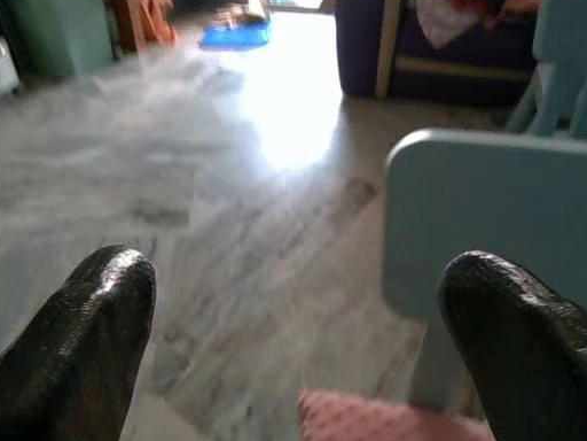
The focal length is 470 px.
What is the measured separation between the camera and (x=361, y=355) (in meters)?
0.957

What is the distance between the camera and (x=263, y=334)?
0.994 metres

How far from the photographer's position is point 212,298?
107.0 cm

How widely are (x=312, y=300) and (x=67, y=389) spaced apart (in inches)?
40.44

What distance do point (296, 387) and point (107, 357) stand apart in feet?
2.894

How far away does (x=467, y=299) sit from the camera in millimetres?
95

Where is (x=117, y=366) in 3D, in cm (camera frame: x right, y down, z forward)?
(-3.1, 2.6, 7.9)

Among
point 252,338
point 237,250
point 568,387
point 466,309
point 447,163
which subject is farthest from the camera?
point 237,250

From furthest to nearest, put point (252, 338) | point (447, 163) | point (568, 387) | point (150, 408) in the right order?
point (252, 338), point (150, 408), point (447, 163), point (568, 387)

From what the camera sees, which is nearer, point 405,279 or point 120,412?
point 120,412

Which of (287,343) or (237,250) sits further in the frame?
(237,250)

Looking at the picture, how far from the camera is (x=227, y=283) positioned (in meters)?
1.106

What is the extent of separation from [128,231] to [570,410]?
127.6 centimetres

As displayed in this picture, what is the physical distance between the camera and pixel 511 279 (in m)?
0.085

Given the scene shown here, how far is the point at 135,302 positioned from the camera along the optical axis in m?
0.089

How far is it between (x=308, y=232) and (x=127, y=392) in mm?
1165

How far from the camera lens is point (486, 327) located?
0.291 feet

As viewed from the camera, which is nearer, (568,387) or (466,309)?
(568,387)

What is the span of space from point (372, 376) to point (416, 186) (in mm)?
625

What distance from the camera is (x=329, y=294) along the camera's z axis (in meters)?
1.085

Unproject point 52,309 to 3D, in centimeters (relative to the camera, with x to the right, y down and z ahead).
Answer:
(-3.8, 1.4, 7.1)

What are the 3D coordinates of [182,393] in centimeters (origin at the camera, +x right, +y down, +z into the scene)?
(-21.5, 33.6, 88.8)

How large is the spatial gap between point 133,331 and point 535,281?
0.243 ft
